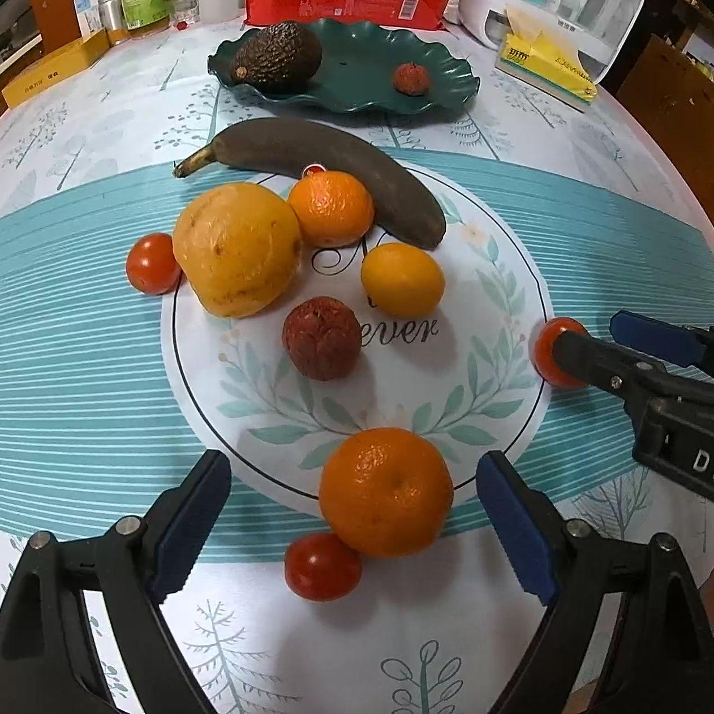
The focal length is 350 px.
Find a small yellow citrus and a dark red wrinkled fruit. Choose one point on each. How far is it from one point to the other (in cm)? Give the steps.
Small yellow citrus: at (402, 280), depth ≈ 13.7 cm
Dark red wrinkled fruit: at (322, 338), depth ≈ 12.4 cm
Offset across the image ≈ 4.0 cm
Depth offset = 13.7 − 12.4 = 1.3 cm
Straight-line distance = √(offset across the image² + depth offset²) = √(4.0² + 1.3²) = 4.2 cm
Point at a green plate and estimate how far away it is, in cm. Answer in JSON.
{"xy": [352, 91], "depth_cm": 21.9}
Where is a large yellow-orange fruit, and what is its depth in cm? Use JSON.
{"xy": [235, 248], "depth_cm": 11.3}
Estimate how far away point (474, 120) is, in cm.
23.2
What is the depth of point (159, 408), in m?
0.134
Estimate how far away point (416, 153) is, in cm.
20.3
